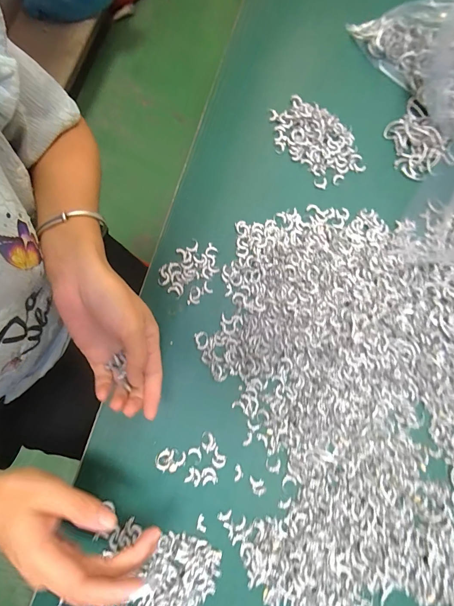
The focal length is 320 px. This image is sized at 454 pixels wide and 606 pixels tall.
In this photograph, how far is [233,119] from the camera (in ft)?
1.262

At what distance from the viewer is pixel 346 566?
323 mm

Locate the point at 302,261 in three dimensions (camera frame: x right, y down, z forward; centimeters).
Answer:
(7.8, -4.5, 34.6)

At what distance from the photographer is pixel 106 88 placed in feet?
3.818

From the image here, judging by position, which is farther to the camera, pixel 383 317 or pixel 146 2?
pixel 146 2

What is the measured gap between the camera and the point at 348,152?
37.4cm

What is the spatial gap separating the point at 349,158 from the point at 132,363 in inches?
12.85

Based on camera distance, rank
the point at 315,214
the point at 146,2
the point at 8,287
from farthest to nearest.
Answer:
the point at 146,2 → the point at 315,214 → the point at 8,287

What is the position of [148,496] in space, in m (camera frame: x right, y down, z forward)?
(-0.075, 0.181, 0.312)

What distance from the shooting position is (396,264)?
0.360 meters

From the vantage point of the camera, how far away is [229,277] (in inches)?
13.61

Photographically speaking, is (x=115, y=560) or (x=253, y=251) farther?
(x=253, y=251)

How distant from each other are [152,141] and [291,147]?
0.899m

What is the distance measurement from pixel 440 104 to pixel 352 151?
0.365 ft

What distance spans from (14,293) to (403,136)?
43.6cm

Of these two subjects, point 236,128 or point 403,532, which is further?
point 236,128

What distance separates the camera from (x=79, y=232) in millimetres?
263

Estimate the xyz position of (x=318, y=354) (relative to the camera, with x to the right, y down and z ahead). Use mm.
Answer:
(90, 50, 337)

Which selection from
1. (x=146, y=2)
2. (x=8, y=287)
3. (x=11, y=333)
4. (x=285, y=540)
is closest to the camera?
(x=8, y=287)

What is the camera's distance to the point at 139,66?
1.169 metres

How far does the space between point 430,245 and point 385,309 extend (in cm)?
9.7

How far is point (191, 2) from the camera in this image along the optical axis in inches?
47.69

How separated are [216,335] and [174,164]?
0.940 m
